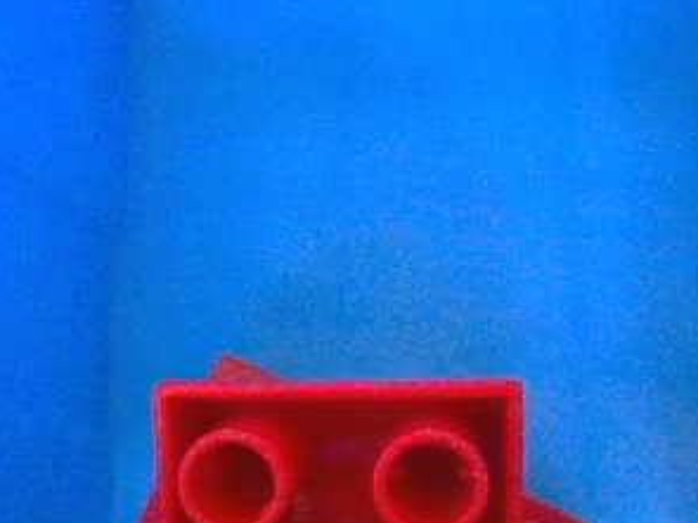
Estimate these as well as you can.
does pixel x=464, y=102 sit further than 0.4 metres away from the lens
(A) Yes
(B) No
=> B
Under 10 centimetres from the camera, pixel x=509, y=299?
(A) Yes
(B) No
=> B
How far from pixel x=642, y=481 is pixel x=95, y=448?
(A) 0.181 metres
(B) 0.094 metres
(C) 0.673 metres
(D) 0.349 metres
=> B
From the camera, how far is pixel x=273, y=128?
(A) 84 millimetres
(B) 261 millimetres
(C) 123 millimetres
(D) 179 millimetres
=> D
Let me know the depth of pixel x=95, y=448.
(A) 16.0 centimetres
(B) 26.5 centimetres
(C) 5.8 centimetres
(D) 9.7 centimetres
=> A
